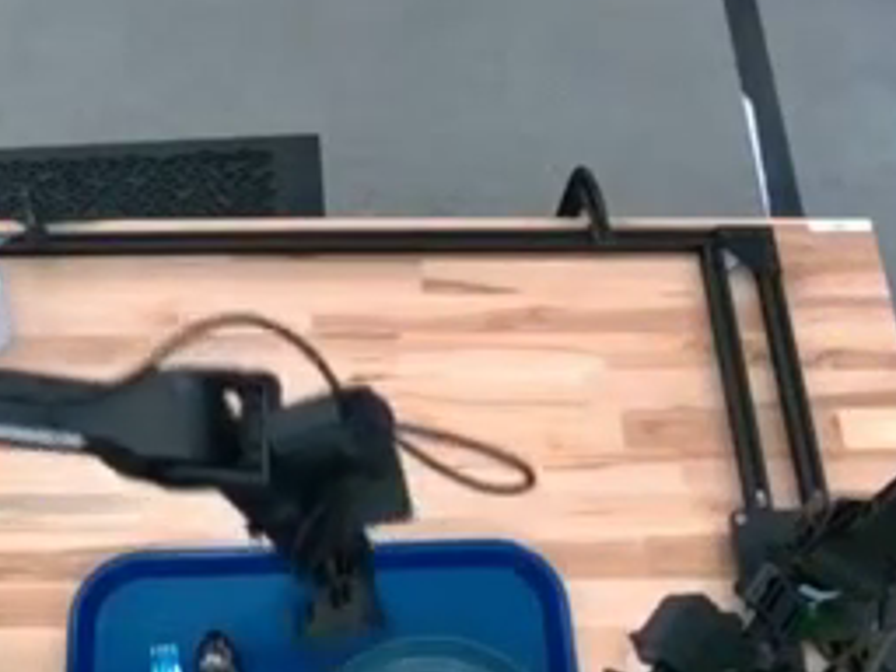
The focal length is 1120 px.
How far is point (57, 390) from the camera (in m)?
0.70
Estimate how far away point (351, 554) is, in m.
0.90
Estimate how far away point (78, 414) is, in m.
0.70
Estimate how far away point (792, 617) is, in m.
0.73
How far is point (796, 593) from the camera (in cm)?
73.3
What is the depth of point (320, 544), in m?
0.81
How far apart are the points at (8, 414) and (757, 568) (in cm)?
49.1
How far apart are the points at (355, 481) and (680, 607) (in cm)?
24.1
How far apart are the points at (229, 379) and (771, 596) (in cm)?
38.1
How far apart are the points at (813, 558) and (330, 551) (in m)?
0.40
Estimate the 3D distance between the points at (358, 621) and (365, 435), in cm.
13.2
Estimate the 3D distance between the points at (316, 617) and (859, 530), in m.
0.43
